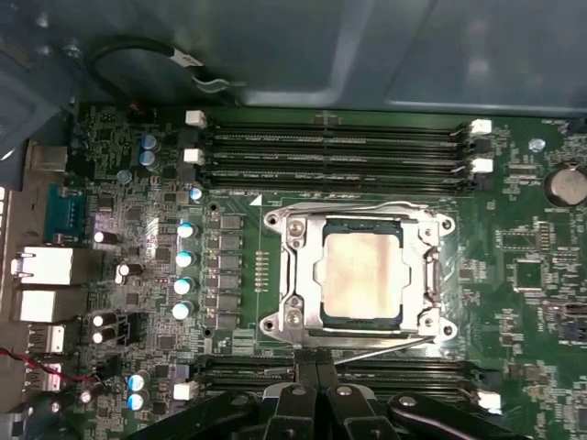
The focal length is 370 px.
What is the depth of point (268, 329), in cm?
19.0
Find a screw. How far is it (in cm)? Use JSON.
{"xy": [537, 144], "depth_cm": 20.0}
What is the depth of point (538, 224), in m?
0.20
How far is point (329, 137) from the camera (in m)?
0.20
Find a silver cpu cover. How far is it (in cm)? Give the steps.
Location: (353, 275)
Endpoints: (279, 275), (438, 274)
Size in pixels = sqrt((438 - 279)^2 + (275 - 274)^2) = 159 px
Physical size ≈ 8.2 cm
Distance = focal length * physical size / size in pixels = 370 * 8.2 / 159 = 19.1 cm
